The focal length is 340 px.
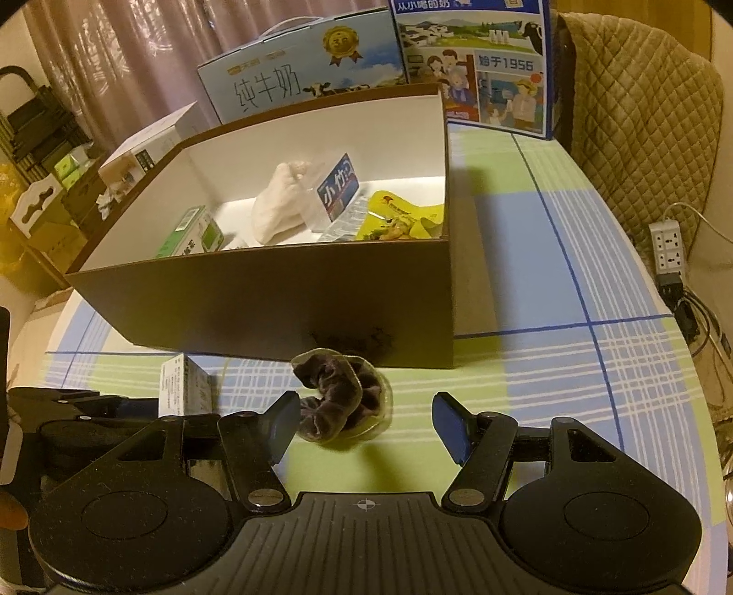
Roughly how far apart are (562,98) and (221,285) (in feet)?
1.830

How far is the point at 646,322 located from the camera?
0.686ft

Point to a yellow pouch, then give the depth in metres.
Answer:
(403, 218), 0.317 metres

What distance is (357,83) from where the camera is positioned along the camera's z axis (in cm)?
39.0

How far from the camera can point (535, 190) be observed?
32.5cm

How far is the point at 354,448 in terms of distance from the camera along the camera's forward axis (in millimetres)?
214

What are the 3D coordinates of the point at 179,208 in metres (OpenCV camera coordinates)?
(-0.245, -0.141, 0.385)

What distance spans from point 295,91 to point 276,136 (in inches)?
4.25

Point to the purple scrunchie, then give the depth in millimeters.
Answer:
(341, 395), 203 millimeters

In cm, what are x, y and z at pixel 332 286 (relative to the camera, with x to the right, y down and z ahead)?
(-1.7, -1.6, 17.8)

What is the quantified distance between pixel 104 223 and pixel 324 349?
0.285 m

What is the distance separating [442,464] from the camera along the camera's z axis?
19.5 cm

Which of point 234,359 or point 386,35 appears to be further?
point 386,35

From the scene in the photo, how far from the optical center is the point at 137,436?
70 millimetres

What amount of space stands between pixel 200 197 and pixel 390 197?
10.91 inches

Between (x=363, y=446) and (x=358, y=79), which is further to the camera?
(x=358, y=79)

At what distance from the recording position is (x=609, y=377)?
19.5 cm

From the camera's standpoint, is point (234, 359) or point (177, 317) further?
point (234, 359)

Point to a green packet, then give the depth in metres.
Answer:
(194,234), 0.336 metres

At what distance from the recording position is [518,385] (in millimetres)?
213
